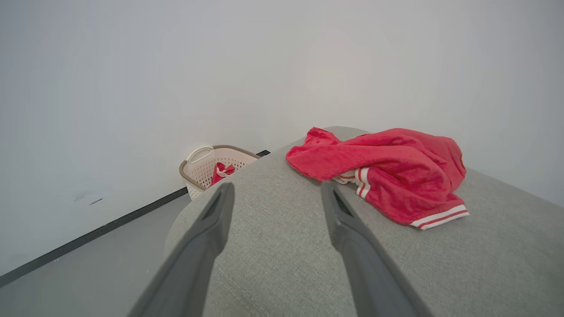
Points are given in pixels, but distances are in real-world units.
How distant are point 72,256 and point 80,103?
0.445 metres

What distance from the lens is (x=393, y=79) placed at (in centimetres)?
61.3

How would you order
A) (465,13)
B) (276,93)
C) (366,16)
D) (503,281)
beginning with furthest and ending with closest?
(276,93) > (366,16) > (465,13) > (503,281)

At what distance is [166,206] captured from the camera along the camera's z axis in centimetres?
78.9

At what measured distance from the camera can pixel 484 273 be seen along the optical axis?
23.1 cm

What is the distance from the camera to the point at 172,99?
63.4cm

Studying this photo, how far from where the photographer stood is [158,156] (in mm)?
679

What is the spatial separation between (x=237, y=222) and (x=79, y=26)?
0.511 m

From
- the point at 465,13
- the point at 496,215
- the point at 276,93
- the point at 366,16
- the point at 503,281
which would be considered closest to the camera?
the point at 503,281

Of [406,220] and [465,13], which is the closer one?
[406,220]

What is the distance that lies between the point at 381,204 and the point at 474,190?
204mm

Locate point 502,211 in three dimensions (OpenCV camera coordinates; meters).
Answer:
(0.341, 0.090, 0.315)

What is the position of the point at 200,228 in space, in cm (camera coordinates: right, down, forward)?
(-2.8, 2.6, 7.5)

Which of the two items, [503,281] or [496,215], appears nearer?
[503,281]

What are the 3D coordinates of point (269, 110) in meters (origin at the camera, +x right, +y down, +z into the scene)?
(-0.051, -0.200, 1.028)

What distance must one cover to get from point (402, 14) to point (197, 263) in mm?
704

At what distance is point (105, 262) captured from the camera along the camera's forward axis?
58.6 cm

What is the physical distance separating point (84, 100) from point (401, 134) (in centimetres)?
65.1

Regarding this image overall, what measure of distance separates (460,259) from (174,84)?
0.716 m

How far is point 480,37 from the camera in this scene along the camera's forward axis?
45.8 cm

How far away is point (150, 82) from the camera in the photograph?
568 mm

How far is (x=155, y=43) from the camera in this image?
1.758 feet

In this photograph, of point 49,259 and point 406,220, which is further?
point 49,259
